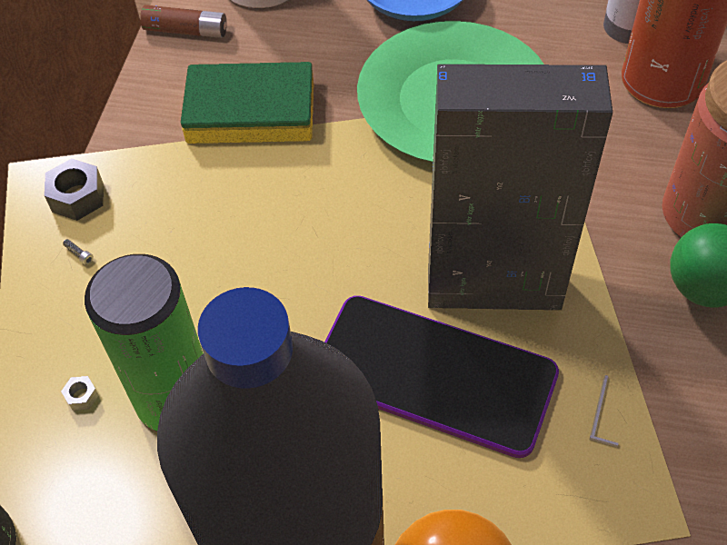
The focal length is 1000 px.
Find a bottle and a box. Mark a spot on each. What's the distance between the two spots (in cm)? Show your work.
Bottle: at (272, 434), depth ≈ 34.9 cm
Box: at (512, 181), depth ≈ 57.7 cm
Gap across the image ≈ 16.1 cm
Depth gap = 57.7 - 34.9 = 22.8 cm
Total distance = √(gap across the image² + depth gap²) = √(16.1² + 22.8²) = 27.9 cm
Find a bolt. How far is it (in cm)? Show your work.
Position in the image: (78, 252)
Opposite edges: (66, 239), (90, 261)
Size in the image = √((90 - 66)² + (261 - 239)²) = 33 px
Actual size ≈ 2.5 cm
Distance = focal length · actual size / size in the image = 1000 · 2.5 / 33 = 75.8 cm
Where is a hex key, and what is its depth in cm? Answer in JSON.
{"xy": [598, 414], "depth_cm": 64.4}
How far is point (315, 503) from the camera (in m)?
0.37
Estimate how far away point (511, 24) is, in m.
0.85
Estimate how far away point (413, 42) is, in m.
0.83
